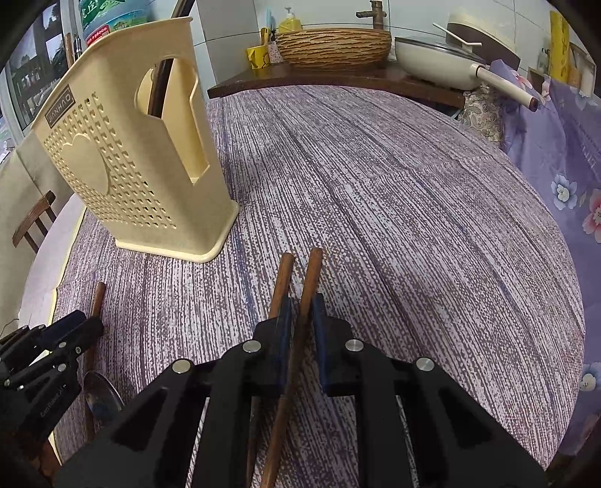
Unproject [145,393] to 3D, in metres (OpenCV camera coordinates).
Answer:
(-0.047, 0.046, 0.047)

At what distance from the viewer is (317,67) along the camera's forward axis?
532 millimetres

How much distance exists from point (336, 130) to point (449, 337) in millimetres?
255

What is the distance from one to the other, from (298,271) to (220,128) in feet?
0.935

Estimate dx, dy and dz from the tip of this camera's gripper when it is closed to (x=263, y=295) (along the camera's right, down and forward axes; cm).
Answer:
(-2.3, -0.5, 0.8)

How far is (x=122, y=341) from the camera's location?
0.394ft

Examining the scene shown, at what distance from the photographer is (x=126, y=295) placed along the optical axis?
14.4cm

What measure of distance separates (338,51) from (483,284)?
25.55 inches

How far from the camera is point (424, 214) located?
0.537ft

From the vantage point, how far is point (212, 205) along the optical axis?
0.150 m

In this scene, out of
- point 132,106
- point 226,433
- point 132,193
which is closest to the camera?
point 226,433

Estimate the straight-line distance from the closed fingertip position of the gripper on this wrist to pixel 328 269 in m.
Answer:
0.029

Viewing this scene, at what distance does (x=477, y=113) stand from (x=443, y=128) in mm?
359

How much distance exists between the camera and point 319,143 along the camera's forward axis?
0.242m

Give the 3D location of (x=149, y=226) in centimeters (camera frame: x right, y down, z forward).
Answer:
(-10.7, -1.2, 13.8)

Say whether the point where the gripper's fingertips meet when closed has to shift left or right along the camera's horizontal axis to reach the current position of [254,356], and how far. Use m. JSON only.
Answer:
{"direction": "left", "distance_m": 0.017}

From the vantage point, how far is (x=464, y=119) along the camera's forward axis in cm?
44.1

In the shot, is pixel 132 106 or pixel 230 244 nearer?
pixel 132 106

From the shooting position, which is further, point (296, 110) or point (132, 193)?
point (296, 110)

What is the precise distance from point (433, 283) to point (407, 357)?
51mm

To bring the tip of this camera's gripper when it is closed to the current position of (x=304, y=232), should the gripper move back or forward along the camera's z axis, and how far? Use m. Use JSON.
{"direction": "forward", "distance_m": 0.035}

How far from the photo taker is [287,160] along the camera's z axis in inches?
8.88

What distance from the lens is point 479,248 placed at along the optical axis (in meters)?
0.138

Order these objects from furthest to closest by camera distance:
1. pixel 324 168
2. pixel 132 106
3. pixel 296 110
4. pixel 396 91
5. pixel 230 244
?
pixel 396 91, pixel 296 110, pixel 324 168, pixel 230 244, pixel 132 106

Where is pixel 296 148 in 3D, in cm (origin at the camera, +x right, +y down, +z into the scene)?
(-0.4, -10.4, 24.0)

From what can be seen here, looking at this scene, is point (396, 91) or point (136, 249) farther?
point (396, 91)
